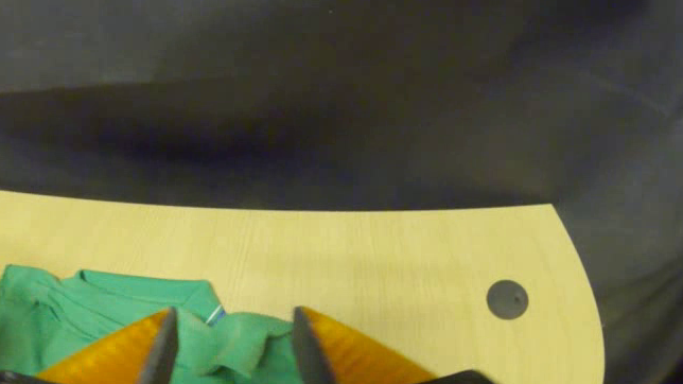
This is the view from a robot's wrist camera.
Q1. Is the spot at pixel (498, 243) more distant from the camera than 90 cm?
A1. Nope.

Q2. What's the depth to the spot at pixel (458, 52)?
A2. 27.7 cm.

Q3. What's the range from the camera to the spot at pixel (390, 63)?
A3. 28.8 cm.

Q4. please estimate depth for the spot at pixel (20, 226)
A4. 29.9 cm.

